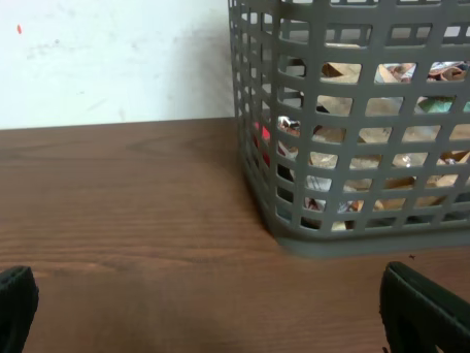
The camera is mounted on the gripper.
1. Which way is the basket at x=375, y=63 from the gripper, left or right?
Right.
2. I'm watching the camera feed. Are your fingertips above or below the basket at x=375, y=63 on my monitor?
Below.
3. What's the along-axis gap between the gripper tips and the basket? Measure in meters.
0.137 meters.
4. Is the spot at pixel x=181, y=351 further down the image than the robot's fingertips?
Yes.
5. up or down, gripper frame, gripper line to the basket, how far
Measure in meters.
0.041 meters up.
